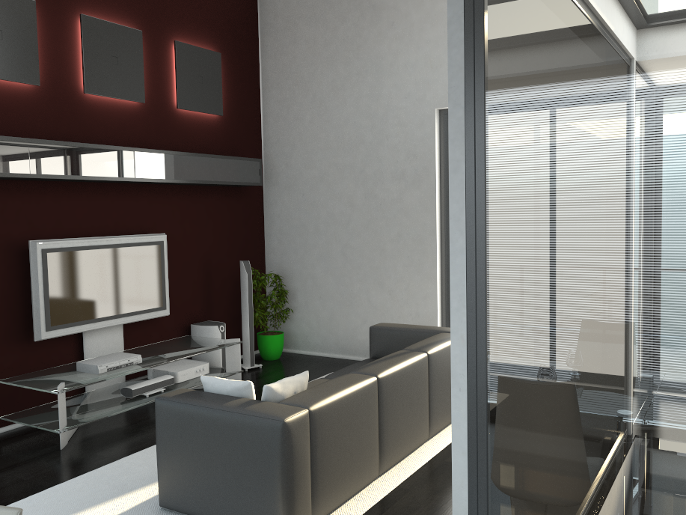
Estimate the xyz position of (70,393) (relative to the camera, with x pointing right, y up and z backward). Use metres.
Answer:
(-2.37, -1.18, -5.77)

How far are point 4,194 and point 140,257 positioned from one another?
4.31 feet

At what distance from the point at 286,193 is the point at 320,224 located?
60cm

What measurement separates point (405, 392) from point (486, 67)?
2919 mm

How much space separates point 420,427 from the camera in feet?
15.2

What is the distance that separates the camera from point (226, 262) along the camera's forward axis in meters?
7.46

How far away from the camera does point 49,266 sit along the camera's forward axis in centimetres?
535

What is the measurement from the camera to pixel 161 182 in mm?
6210

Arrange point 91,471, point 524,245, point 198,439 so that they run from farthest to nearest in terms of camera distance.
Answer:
1. point 91,471
2. point 198,439
3. point 524,245

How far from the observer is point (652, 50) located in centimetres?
164

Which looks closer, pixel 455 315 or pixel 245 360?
pixel 455 315

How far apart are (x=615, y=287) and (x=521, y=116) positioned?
20.5 inches

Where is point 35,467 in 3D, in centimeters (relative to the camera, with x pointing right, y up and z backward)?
(-207, -141, -447)

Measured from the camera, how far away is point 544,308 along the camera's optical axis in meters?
1.82

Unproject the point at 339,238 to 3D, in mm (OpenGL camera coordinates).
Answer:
(-42, 216, -7497)

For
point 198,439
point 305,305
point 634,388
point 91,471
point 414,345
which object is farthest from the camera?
point 305,305

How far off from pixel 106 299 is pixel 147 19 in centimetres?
273

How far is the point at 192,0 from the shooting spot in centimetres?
693

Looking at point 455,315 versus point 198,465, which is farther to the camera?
point 198,465

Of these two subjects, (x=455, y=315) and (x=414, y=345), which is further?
(x=414, y=345)

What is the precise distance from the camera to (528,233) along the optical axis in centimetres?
183

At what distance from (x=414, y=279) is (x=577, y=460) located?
17.2ft

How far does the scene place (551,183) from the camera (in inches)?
70.5
